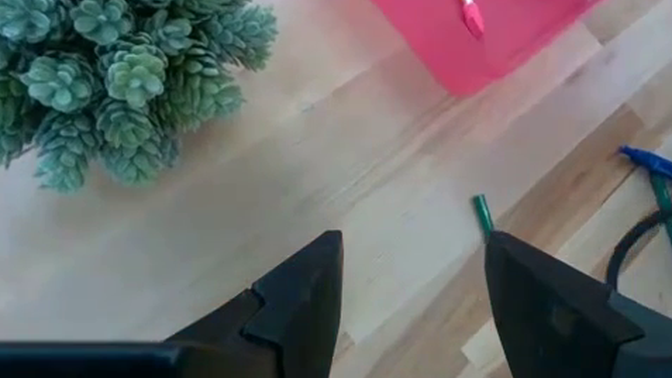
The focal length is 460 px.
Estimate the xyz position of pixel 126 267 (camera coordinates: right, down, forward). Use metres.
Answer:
(-0.115, 0.043, 0.265)

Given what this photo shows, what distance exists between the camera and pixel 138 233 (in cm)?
26.9

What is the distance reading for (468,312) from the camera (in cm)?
28.5

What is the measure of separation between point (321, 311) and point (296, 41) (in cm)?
25.7

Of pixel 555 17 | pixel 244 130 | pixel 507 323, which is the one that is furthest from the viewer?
pixel 555 17

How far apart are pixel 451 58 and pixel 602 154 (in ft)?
0.444

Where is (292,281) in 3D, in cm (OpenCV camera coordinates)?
(-0.7, 1.5, 7.8)

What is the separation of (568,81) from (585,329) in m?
0.323

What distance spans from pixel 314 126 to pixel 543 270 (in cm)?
22.9

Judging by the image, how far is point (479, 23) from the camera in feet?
1.057

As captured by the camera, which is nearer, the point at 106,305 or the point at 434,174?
the point at 106,305

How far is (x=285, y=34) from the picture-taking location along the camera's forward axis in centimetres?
30.8

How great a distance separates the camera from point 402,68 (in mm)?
316

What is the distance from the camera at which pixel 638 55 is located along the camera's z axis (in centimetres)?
34.9

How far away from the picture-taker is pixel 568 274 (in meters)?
0.079

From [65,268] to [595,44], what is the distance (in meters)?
0.397

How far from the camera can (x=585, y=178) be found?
31.8 centimetres

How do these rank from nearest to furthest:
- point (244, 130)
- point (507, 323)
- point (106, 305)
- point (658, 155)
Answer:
1. point (507, 323)
2. point (106, 305)
3. point (244, 130)
4. point (658, 155)

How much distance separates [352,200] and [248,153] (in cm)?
7.1

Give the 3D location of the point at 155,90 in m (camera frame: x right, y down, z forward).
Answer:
(-0.061, -0.034, 0.161)

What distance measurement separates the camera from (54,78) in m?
0.159

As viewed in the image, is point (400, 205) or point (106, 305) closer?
point (106, 305)

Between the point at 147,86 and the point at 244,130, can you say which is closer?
the point at 147,86
